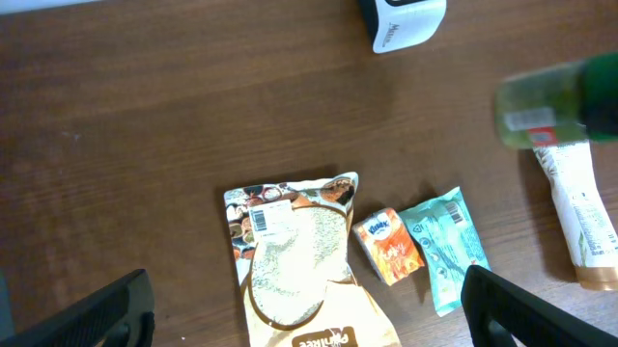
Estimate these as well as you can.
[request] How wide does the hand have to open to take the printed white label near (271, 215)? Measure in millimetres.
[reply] approx. 49 mm
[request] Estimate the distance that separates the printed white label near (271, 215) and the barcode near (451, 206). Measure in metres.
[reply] approx. 0.207 m
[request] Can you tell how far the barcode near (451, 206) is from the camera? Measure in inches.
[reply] approx. 14.2 in
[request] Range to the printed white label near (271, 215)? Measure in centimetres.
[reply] approx. 35.7 cm
